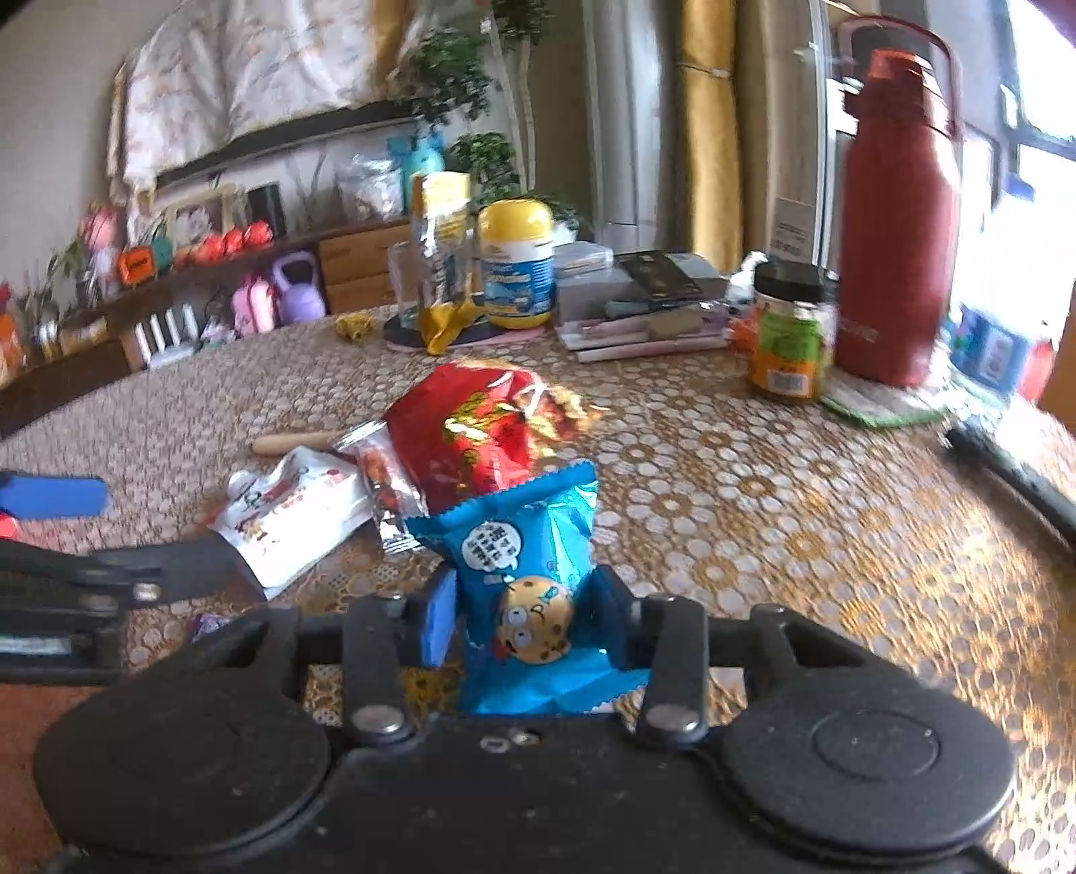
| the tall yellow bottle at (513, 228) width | 6 cm |
